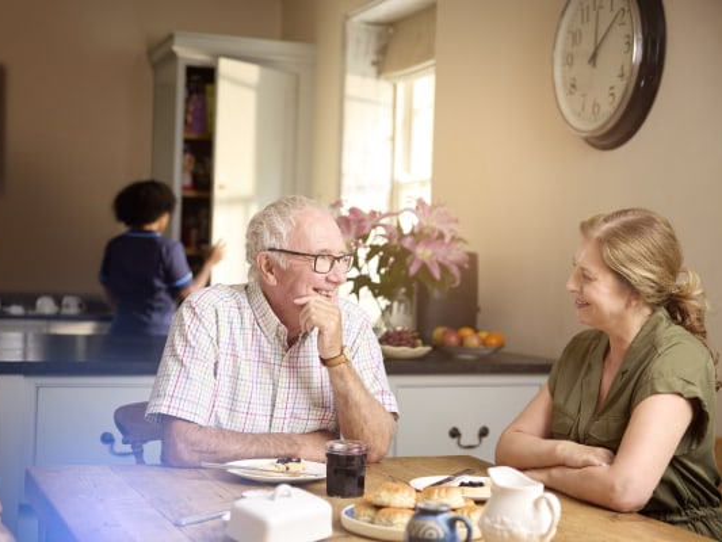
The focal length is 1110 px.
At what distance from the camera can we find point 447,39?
4318 mm

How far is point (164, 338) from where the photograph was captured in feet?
13.1

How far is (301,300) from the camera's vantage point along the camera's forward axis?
2.27 meters

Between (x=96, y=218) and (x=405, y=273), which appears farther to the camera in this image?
(x=96, y=218)

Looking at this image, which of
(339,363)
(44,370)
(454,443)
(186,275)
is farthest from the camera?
(186,275)

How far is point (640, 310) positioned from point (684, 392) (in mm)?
223

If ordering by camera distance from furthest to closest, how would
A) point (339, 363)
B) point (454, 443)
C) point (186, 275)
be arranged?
point (186, 275), point (454, 443), point (339, 363)

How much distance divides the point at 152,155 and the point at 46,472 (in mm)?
4307

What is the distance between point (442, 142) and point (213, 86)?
6.00ft

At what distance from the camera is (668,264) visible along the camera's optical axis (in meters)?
2.16

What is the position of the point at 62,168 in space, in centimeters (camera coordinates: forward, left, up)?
(603, 163, 56)

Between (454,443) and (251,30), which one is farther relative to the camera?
(251,30)

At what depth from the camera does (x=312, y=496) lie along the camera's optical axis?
1596mm

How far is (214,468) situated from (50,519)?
36cm

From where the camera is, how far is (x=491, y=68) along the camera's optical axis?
3990mm

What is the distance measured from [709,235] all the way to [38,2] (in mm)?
4330

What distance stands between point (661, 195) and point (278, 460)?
1.50 meters

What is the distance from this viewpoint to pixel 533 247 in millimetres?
3701

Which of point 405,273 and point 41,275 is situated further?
point 41,275

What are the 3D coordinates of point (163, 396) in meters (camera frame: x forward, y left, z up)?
(2.18, 0.39, -0.25)

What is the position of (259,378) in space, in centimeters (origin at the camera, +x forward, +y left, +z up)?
(229, 21, -22)

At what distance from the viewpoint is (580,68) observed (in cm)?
332

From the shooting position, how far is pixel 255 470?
1951 mm
